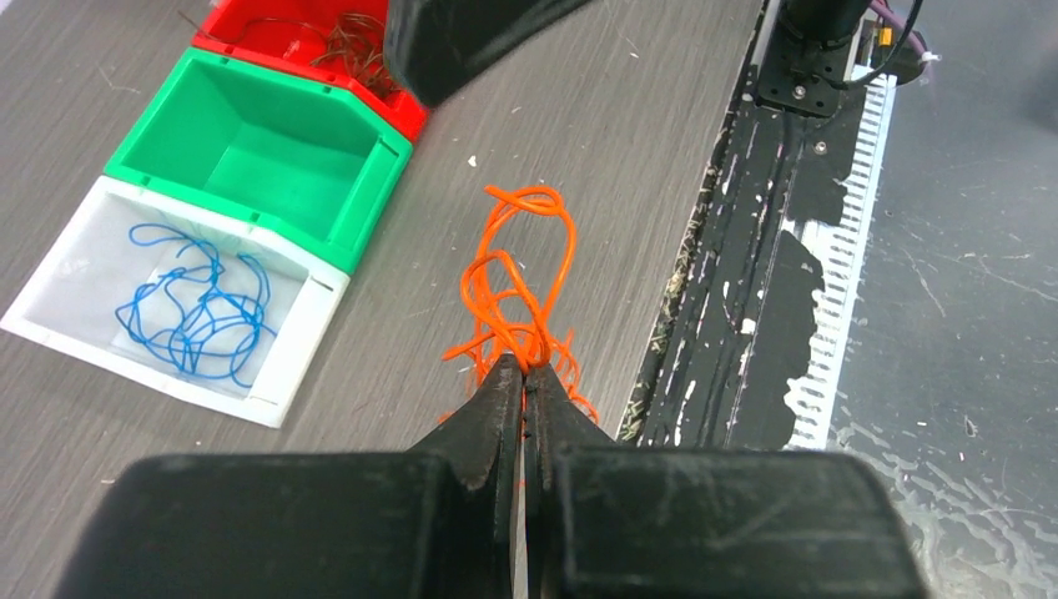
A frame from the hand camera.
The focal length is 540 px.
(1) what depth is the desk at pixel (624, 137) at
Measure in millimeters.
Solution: 472 millimeters.
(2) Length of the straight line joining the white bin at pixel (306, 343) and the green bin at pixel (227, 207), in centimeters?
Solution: 10.7 centimeters.
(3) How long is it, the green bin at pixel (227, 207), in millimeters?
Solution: 184 millimeters.
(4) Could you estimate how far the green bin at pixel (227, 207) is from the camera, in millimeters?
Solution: 368 millimeters.
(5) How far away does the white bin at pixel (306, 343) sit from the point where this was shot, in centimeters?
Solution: 38.4 centimeters.
